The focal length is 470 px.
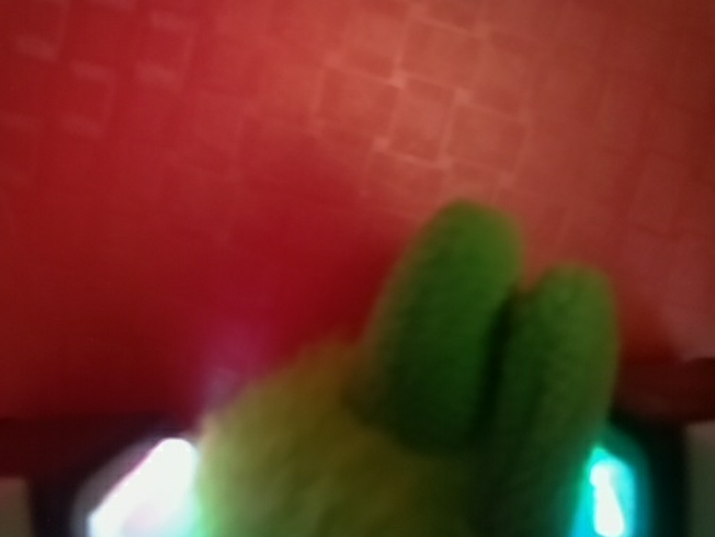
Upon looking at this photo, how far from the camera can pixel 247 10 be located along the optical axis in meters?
0.060

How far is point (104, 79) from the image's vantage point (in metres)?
0.058

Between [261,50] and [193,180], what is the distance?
0.019 metres

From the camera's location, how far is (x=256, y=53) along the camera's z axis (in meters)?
0.060

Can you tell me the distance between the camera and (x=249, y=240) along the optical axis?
60 millimetres

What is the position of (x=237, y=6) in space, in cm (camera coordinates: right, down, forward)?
(-1.5, -3.4, 6.0)

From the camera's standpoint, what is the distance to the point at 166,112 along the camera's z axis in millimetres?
60

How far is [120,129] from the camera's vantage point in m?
0.059

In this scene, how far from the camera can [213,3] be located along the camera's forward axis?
0.059 metres

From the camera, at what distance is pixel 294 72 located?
0.060m

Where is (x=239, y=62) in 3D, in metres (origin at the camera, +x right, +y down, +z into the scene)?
(-0.015, -0.027, 0.060)

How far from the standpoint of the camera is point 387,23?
5.9cm

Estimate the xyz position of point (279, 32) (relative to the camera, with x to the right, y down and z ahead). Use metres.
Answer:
(-0.010, -0.031, 0.060)
